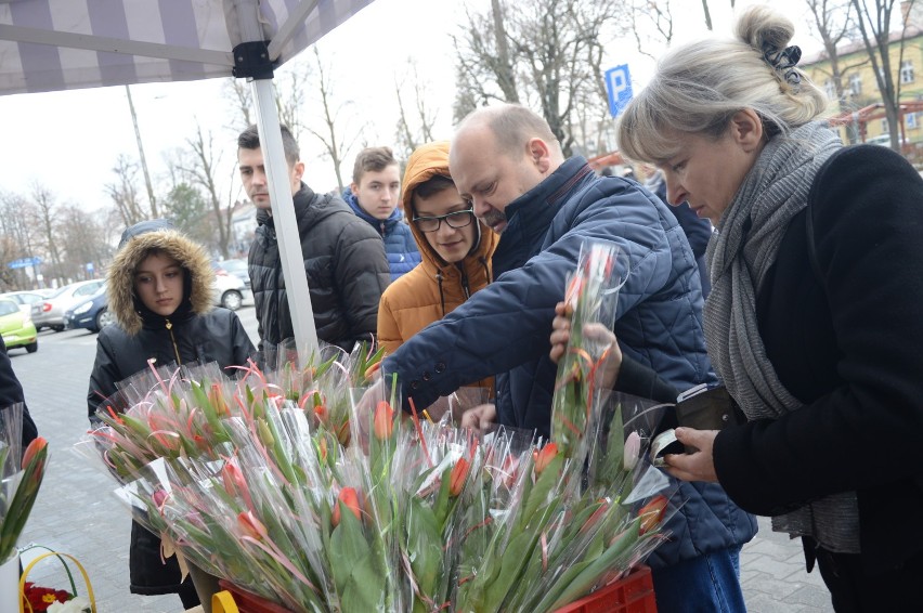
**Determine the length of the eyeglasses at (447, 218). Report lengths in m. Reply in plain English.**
About 0.14 m, I think.

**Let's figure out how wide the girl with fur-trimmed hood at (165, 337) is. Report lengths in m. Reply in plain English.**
0.45 m, roughly.

